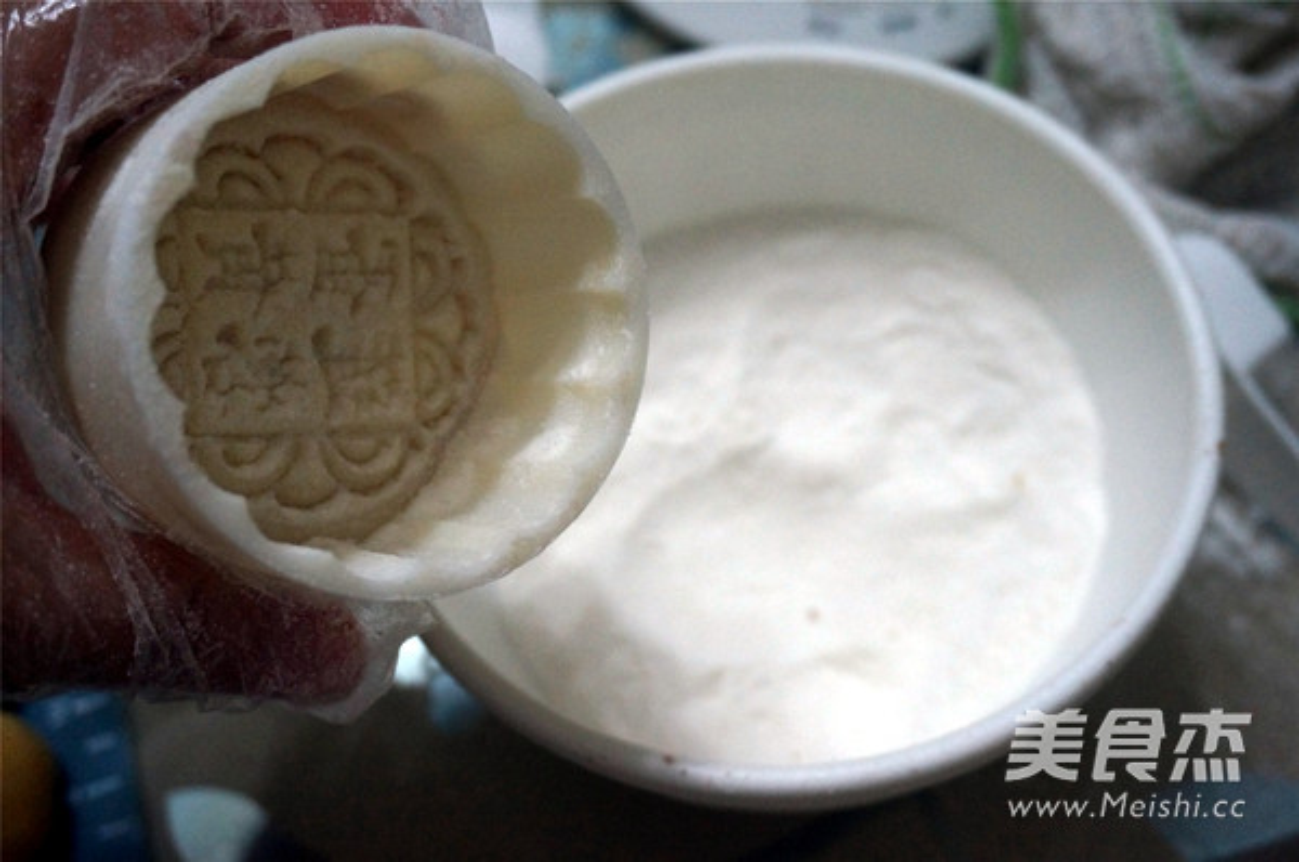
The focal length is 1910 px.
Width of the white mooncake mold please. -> Somewhere near 6.7 cm.
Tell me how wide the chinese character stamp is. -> Around 5.0 cm across.
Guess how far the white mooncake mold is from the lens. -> I'd estimate 21.7 cm.
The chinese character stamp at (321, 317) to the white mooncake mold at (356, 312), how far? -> Roughly 0.5 cm in a straight line.
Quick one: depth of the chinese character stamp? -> It's roughly 21.4 cm from the lens.
